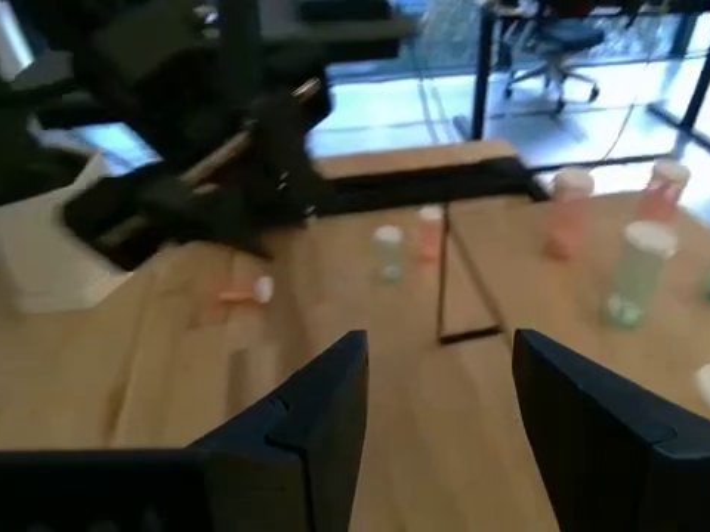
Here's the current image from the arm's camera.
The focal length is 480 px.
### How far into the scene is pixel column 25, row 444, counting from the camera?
~0.417 metres

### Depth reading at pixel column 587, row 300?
~0.296 metres

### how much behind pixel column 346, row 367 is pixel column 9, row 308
~0.470 metres

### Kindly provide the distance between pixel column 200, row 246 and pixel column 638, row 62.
~4.150 metres

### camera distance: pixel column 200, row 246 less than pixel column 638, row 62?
yes

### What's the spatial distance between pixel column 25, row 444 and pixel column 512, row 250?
~0.421 metres

